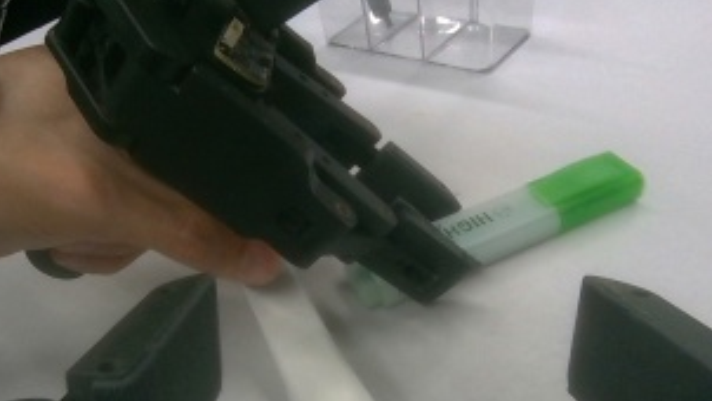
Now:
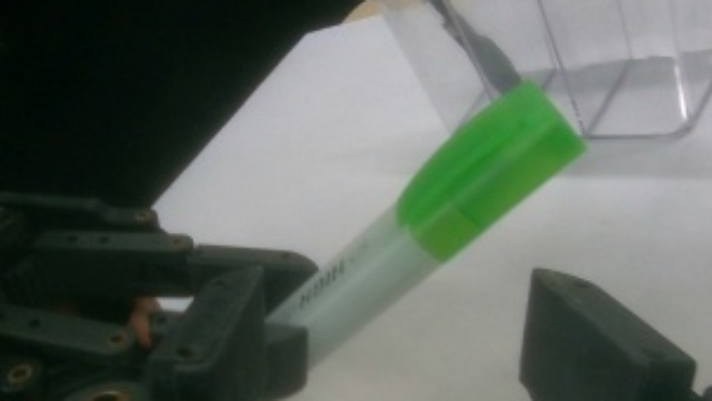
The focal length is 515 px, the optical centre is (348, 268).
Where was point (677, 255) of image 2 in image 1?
[455, 140]
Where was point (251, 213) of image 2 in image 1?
hidden
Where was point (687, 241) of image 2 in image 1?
[464, 133]
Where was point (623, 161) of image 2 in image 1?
[443, 82]
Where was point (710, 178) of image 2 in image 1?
[492, 101]
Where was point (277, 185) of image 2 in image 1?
hidden
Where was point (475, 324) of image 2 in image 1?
hidden
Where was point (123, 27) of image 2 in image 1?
out of view
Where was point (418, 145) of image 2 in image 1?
hidden
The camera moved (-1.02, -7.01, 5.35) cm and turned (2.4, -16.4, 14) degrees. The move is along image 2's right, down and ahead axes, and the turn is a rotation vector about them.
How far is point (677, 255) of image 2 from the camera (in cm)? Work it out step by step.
In image 1: (455, 140)
Lens distortion: small
Without the rotation = (455, 140) rotated by (-2.4, 16.4, -14) degrees = (583, 108)
Shift in y = 108 - 255 = -147 px
Pixels from centre = 108 - 268 = -160 px
Depth = (focal length * move down - pixels from centre * move ahead) / shift = (515 * (-7.01) - (-160) * 5.35) / (-147) = (-3610.15 - (-856)) / (-147) = -2754.15 / (-147) = 18.7 cm
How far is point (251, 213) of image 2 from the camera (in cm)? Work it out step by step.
In image 1: hidden, so can't triangulate
Depth: about 38.6 cm
